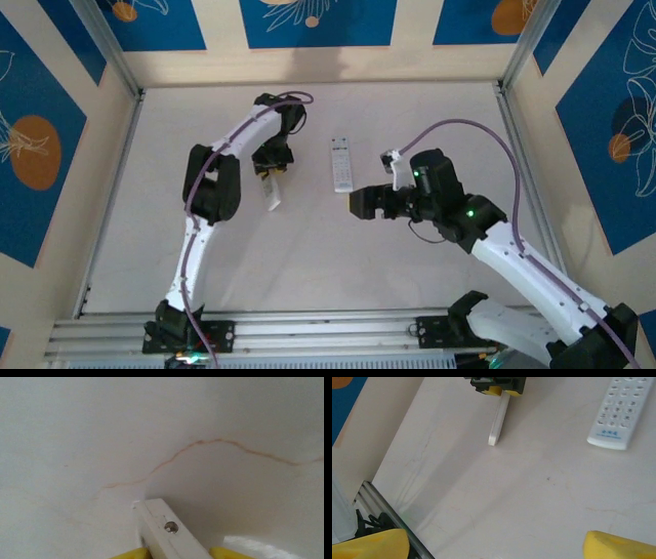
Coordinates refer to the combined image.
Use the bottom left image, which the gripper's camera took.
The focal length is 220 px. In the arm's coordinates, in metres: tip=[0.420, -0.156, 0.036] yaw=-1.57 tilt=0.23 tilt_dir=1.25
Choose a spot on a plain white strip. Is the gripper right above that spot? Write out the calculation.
Plain white strip: at (167, 535)
Spot straight below the gripper: (179, 557)
Offset right in the picture ≈ -0.002 m
Offset up in the picture ≈ 0.018 m
Picture right, in the arm's axes = (cos(yaw), sin(yaw)) = (cos(-1.57), sin(-1.57)) = (0.001, -1.000)
Picture up, in the arm's axes = (-sin(yaw), cos(yaw)) = (1.000, 0.001)
Move = offset right * picture right + offset up * picture up = -0.002 * (0.001, -1.000) + 0.018 * (1.000, 0.001) = (0.018, 0.002) m
New position = tip + move = (0.420, -0.156) + (0.018, 0.002) = (0.438, -0.154) m
Length of the move = sqrt(0.018^2 + 0.002^2) = 0.018 m
Lined up (within 0.02 m)? 0.018 < 0.02, so yes
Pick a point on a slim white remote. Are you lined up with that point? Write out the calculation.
Slim white remote: at (181, 557)
Spot straight below the gripper: (179, 557)
Offset right in the picture ≈ 0.005 m
Offset up in the picture ≈ 0.017 m
Picture right, in the arm's axes = (cos(yaw), sin(yaw)) = (cos(-1.57), sin(-1.57)) = (0.001, -1.000)
Picture up, in the arm's axes = (-sin(yaw), cos(yaw)) = (1.000, 0.001)
Move = offset right * picture right + offset up * picture up = 0.005 * (0.001, -1.000) + 0.017 * (1.000, 0.001) = (0.017, -0.005) m
New position = tip + move = (0.420, -0.156) + (0.017, -0.005) = (0.437, -0.161) m
Length of the move = sqrt(0.017^2 + (-0.005)^2) = 0.018 m
Lined up (within 0.02 m)? 0.018 < 0.02, so yes
